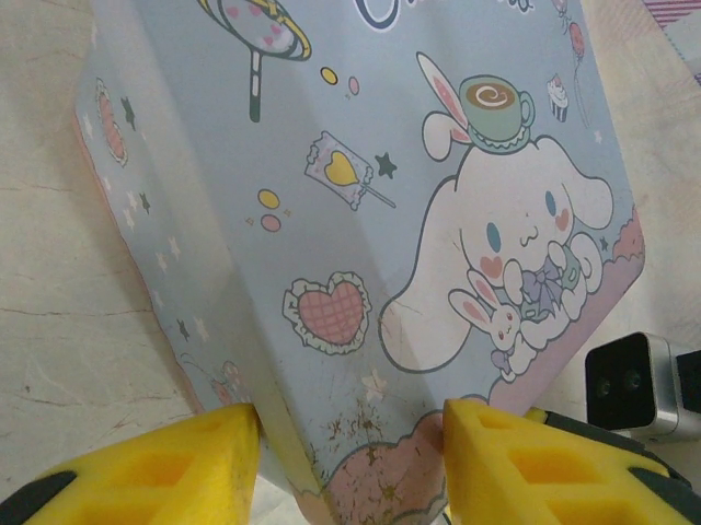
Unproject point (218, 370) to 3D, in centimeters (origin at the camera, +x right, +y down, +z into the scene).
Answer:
(-2.9, 2.5, 10.0)

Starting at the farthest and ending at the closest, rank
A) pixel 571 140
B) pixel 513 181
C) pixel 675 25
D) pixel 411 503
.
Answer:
pixel 675 25
pixel 571 140
pixel 513 181
pixel 411 503

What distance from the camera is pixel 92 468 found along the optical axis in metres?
0.064

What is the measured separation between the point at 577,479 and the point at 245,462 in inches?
2.25

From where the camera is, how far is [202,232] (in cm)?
7.8

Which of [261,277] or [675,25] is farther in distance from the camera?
[675,25]

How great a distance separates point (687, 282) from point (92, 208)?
21.04 inches

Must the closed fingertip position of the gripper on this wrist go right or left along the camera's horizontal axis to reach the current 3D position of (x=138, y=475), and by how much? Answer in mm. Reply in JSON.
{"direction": "left", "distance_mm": 34}

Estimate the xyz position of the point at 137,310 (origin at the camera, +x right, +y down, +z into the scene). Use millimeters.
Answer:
(-61, 14, 127)

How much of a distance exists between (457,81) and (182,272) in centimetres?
8.3

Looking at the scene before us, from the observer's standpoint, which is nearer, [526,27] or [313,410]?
[313,410]

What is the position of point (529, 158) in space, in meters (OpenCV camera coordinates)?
(0.055, -0.032, 0.127)

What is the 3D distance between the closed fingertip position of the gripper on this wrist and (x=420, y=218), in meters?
0.049

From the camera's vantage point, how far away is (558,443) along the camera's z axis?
2.77 inches

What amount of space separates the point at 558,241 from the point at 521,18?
69 mm

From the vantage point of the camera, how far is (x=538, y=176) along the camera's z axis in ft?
0.424

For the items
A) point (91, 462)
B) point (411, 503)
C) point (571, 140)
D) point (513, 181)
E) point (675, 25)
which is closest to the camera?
point (91, 462)

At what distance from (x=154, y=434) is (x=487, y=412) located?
61mm

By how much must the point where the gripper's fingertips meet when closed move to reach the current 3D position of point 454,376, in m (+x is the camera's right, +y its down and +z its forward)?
(0.024, -0.009, 0.006)

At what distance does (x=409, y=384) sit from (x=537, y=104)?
0.321 ft

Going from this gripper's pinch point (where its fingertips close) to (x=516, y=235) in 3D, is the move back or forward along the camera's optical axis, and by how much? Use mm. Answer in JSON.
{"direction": "forward", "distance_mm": 27}

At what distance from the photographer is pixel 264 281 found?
0.075m

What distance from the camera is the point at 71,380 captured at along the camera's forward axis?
0.115 meters

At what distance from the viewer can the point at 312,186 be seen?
0.269 feet

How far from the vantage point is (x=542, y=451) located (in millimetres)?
70

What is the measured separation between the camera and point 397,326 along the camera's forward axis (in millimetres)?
90
